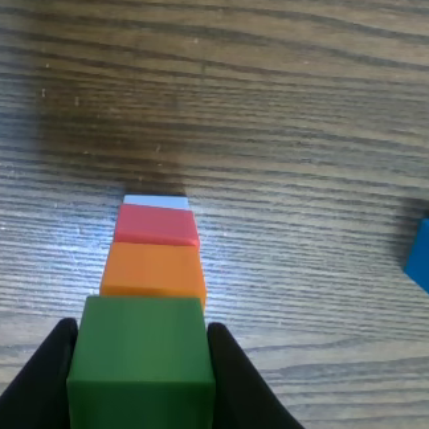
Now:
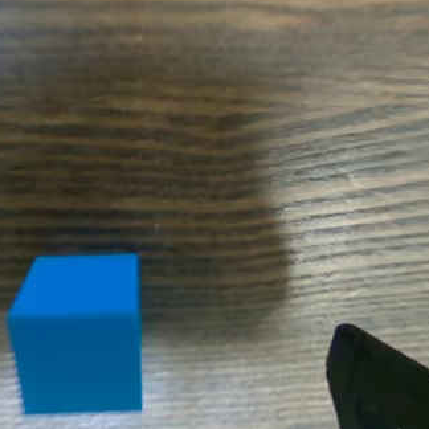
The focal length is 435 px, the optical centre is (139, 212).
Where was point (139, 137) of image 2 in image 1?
out of view
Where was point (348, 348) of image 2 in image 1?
on the gripper
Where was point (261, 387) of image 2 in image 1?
out of view
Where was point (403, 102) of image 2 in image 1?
out of view
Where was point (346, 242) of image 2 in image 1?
out of view
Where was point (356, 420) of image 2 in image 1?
on the gripper
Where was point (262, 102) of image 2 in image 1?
out of view
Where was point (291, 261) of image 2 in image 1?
out of view
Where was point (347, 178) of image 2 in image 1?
out of view
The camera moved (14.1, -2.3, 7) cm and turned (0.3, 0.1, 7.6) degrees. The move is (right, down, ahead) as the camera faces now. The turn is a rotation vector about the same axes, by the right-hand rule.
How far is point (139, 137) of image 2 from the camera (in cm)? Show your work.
In image 1: out of view, so can't triangulate
Estimated depth ≈ 10.0 cm
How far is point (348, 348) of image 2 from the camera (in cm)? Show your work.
In image 1: it moves with the camera, so can't triangulate
Estimated depth ≈ 9.0 cm
